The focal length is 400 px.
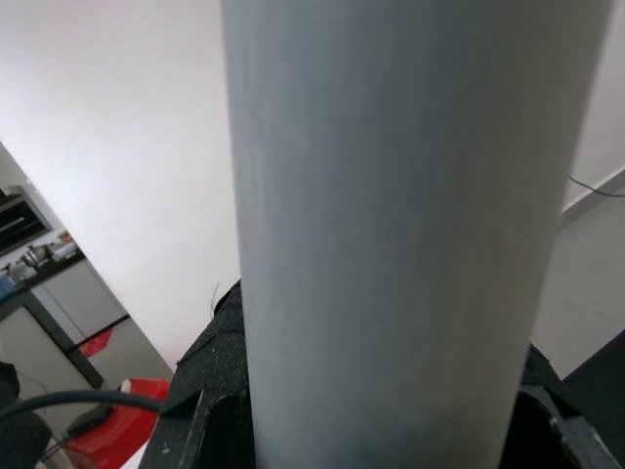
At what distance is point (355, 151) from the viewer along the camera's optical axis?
47 mm

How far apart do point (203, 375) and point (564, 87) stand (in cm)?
6.4

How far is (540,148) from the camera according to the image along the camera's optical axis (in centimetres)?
4.8

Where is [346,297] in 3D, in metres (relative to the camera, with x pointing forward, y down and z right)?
(0.053, 0.009, 0.005)

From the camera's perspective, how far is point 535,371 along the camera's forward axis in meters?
0.068

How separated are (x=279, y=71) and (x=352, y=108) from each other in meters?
0.010

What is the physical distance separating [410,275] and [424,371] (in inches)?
0.61

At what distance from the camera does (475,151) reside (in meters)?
0.047

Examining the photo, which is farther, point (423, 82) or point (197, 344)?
point (197, 344)

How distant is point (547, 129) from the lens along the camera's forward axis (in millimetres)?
48

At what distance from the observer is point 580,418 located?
62 millimetres

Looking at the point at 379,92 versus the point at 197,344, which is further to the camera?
the point at 197,344

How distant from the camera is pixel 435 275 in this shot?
5.1cm

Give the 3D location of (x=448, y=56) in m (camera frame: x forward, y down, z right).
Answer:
(0.044, -0.019, 0.015)

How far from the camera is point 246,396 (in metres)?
0.061

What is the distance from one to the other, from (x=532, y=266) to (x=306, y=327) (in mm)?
33

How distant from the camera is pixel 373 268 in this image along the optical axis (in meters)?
0.051

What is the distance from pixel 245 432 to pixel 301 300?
25 mm

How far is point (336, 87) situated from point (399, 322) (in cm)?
3.1

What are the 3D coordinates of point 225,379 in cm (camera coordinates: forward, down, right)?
(6.2, 2.4, -1.4)
